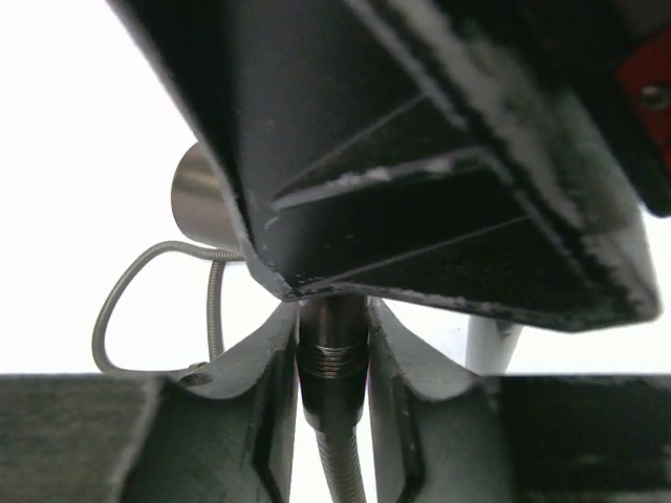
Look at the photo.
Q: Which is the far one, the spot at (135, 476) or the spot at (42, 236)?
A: The spot at (42, 236)
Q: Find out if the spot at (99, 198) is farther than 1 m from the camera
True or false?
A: False
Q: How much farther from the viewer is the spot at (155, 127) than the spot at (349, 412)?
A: 0.539 m
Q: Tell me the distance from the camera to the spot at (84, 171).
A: 0.659 m
